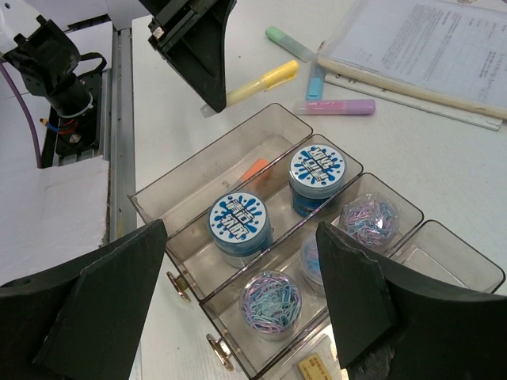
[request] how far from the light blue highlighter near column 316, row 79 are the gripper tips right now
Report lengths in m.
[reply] 0.42 m.
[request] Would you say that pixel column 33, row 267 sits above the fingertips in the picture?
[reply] No.
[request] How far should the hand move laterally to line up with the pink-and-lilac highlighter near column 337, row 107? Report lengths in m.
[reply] Right by 0.13 m.
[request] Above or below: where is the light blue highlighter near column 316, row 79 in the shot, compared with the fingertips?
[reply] Above.
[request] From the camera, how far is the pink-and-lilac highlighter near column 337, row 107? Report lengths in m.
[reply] 0.46 m.
